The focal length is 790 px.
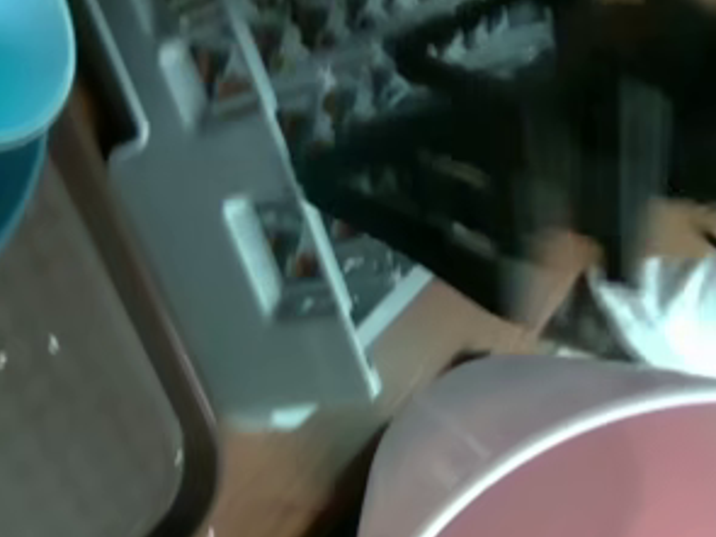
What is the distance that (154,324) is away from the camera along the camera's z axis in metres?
0.379

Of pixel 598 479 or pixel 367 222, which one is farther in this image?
pixel 367 222

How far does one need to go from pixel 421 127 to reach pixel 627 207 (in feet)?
0.186

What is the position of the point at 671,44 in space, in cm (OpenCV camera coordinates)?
(8.2, -5.8, 21.2)

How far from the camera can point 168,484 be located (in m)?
0.384

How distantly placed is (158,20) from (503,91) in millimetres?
194

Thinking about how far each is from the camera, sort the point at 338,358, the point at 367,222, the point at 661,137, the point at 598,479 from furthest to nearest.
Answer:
the point at 338,358, the point at 367,222, the point at 661,137, the point at 598,479

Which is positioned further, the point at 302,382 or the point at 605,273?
the point at 302,382

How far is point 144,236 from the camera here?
15.13 inches

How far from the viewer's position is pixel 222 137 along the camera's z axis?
0.342 metres

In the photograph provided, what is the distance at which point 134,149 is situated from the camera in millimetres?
363

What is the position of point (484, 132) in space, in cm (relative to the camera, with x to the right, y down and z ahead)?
(3.0, -3.2, 19.3)

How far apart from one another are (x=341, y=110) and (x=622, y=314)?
0.798 meters

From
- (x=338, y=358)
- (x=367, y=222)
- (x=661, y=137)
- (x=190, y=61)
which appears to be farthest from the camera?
(x=338, y=358)

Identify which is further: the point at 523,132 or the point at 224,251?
the point at 224,251

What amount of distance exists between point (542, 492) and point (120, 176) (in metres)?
0.284

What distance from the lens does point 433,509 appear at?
0.078m

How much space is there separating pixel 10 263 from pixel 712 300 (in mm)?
974

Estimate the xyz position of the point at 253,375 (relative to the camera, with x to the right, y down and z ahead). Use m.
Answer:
(-0.053, 0.054, 0.398)

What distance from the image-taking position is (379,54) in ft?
1.835

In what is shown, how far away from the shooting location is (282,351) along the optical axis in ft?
1.250

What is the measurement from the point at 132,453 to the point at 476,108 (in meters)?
0.256

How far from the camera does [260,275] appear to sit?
37.1 cm
